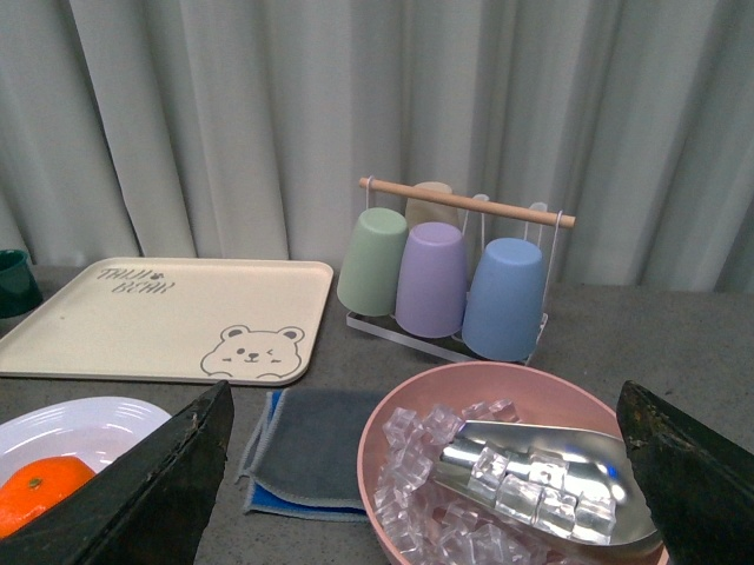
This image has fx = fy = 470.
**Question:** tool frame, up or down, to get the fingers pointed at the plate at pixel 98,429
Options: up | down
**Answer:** down

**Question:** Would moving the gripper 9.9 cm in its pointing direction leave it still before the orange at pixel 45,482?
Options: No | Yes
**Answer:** Yes

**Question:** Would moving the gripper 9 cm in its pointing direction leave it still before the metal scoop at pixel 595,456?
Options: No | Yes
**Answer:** Yes

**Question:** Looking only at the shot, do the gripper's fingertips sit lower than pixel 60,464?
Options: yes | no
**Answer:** no

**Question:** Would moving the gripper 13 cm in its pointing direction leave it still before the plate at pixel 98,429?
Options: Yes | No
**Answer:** Yes

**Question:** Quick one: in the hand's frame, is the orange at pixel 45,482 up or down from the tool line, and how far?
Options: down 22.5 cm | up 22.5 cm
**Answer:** down 22.5 cm

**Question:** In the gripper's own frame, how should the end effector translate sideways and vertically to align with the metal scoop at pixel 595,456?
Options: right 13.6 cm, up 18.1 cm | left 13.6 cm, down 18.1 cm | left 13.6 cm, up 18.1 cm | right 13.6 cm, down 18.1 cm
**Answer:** right 13.6 cm, down 18.1 cm

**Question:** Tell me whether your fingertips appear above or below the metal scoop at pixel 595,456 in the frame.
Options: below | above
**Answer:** above

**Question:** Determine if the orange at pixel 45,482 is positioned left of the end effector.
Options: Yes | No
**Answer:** Yes

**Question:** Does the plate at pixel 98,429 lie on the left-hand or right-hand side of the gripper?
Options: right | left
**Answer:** left

